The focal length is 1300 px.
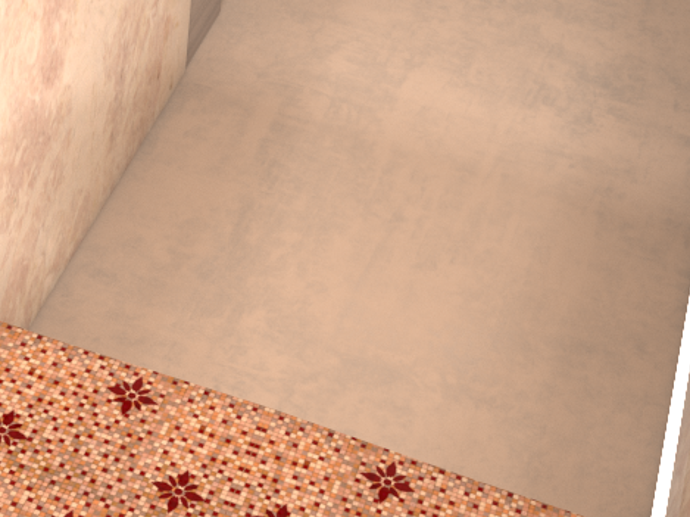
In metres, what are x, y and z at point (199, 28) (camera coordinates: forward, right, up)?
(9.95, -1.11, 1.72)

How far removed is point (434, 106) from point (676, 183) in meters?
1.83

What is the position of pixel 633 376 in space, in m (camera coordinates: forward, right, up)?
(8.43, 1.82, -0.76)

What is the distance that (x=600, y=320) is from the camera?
8731mm

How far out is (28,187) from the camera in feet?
23.6

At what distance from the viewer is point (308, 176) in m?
9.28

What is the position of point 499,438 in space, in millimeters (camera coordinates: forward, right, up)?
(7895, 929, -1087)

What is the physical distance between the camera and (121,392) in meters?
3.95

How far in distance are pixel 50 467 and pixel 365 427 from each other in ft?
13.8

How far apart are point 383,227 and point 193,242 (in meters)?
1.32

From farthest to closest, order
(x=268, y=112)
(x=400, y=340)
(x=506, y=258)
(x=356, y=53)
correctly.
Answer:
(x=356, y=53), (x=268, y=112), (x=506, y=258), (x=400, y=340)

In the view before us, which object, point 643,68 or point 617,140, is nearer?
point 617,140

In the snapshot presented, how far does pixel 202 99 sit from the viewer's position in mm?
9685

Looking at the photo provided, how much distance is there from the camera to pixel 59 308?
8.06m

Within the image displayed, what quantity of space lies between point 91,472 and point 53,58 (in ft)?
12.4

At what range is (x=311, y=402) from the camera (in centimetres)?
785

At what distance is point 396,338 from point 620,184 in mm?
2374

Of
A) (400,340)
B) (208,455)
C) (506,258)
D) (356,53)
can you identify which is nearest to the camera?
(208,455)

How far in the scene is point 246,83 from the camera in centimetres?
989

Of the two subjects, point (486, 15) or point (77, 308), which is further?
point (486, 15)

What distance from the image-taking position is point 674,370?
28.0 ft

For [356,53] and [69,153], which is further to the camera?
[356,53]

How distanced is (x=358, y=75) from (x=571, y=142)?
167cm
